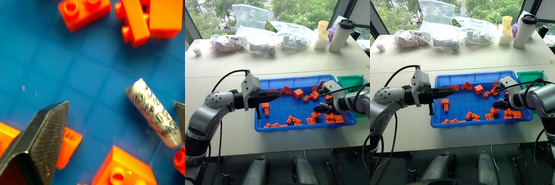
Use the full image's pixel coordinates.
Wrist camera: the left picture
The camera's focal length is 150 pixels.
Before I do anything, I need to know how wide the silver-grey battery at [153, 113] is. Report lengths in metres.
I'd estimate 0.014 m.
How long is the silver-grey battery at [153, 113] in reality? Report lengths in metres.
That's around 0.048 m.
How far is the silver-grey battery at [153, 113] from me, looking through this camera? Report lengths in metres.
Approximately 0.095 m.
